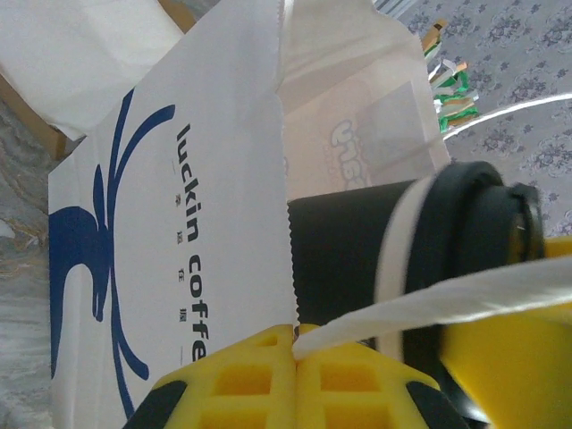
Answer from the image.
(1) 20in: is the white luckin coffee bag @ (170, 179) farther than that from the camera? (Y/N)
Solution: N.
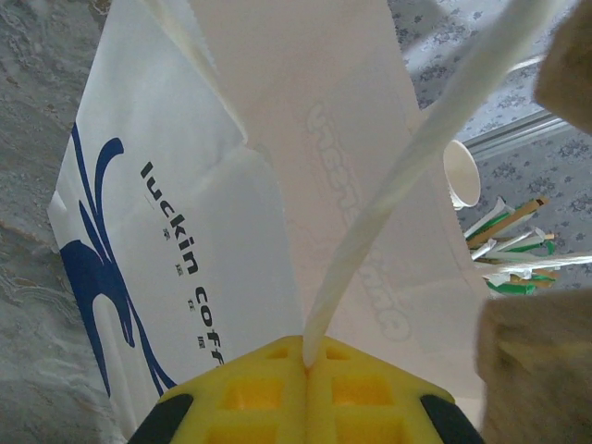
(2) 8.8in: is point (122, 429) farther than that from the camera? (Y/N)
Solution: Y.
